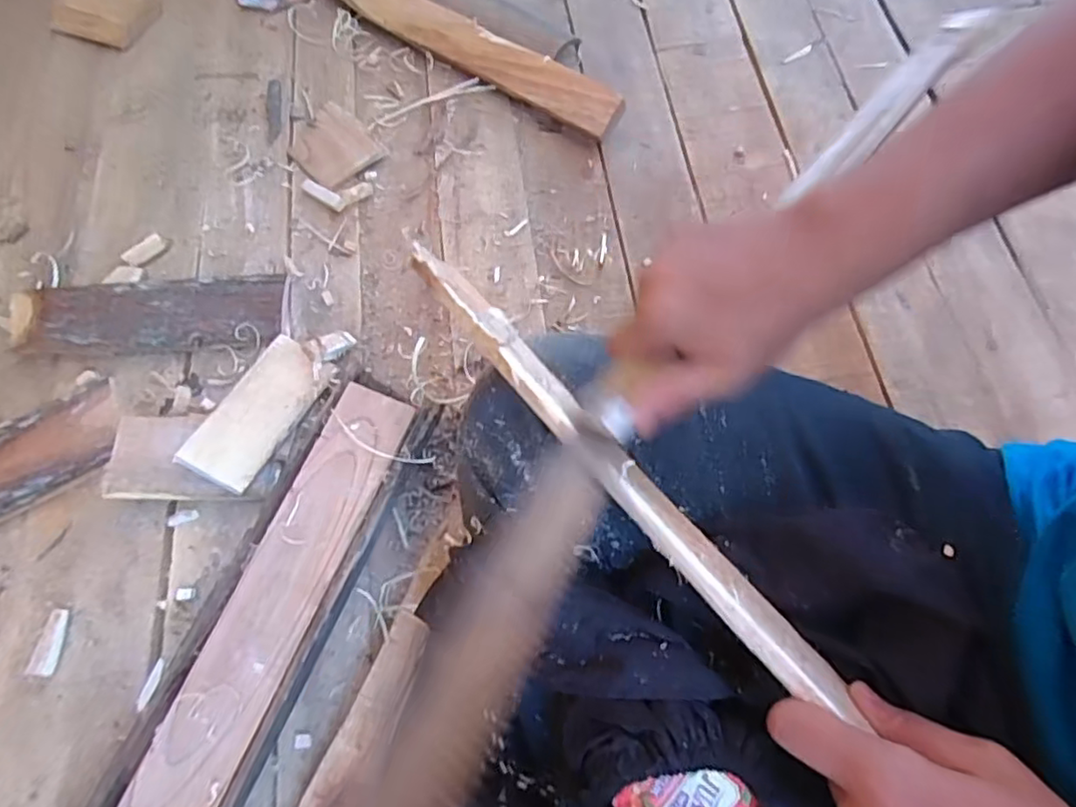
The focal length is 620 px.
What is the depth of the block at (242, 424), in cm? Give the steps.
Edges: (302, 346), (199, 476)
Actual span ~ 14.3 cm
Span in pixels = sqrt((302 - 199)**2 + (476 - 346)**2) = 166 px
Distance = focal length * actual span / span in pixels = 620 * 14.3 / 166 = 53.4 cm
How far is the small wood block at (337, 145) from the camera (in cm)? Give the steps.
Edges: (316, 111), (368, 167)
Actual span ~ 8.5 cm
Span in pixels = sqrt((368 - 316)**2 + (167 - 111)**2) = 76 px
Distance = focal length * actual span / span in pixels = 620 * 8.5 / 76 = 69.3 cm
